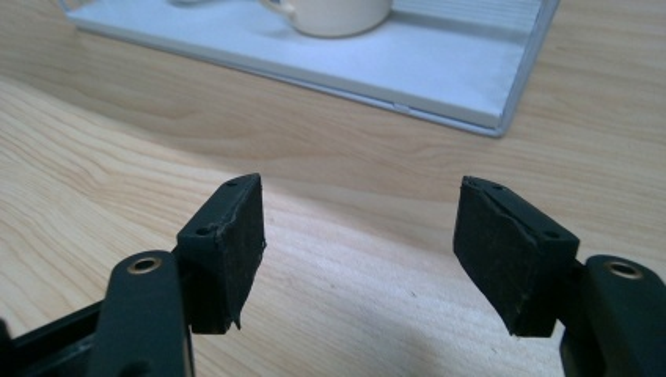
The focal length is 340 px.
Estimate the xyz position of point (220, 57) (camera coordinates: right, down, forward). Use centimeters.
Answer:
(-8.3, -9.9, 25.5)

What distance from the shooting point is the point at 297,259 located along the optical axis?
15.3cm

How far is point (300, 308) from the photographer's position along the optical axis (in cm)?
13.9

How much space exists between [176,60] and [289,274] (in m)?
0.22

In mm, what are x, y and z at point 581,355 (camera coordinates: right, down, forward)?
(48, 32, 65)

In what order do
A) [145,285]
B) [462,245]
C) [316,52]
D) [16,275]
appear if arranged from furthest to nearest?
[316,52]
[16,275]
[462,245]
[145,285]

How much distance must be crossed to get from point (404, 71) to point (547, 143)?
0.301ft

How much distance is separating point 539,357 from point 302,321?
0.09m

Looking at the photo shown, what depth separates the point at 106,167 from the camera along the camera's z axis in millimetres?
205

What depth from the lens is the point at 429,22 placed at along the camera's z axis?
0.25 metres

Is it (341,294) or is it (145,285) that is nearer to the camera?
(145,285)

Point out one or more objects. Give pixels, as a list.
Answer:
- pale mug [333,16]

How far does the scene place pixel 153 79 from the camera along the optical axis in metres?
0.26

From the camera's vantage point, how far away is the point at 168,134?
0.719 ft

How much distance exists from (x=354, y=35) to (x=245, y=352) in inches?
8.47

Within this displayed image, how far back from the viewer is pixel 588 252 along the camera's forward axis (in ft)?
0.47

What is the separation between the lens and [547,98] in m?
0.21

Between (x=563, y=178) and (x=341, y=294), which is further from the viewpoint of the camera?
(x=563, y=178)
